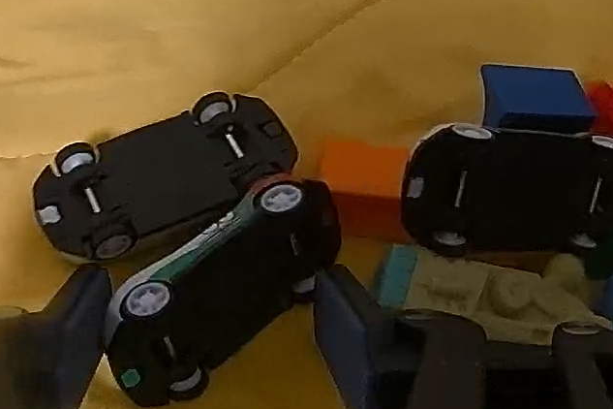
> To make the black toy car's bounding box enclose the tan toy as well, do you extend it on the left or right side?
right
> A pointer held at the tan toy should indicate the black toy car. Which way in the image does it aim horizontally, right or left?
left
